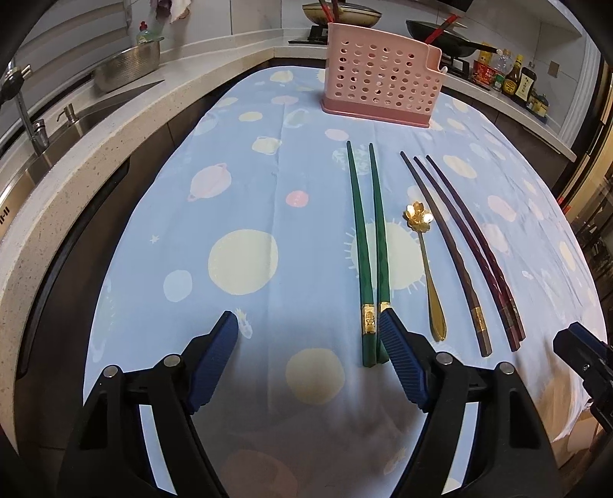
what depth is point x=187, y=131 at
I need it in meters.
Around 0.336 meters.
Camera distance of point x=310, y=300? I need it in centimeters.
Close to 14.9 centimeters.
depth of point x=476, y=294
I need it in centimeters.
Maybe 15.3 centimeters.
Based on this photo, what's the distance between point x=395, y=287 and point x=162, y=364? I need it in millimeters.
That's roughly 146 millimeters.
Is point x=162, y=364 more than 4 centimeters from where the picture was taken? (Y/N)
Y
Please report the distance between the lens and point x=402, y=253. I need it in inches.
Approximately 6.8 inches.
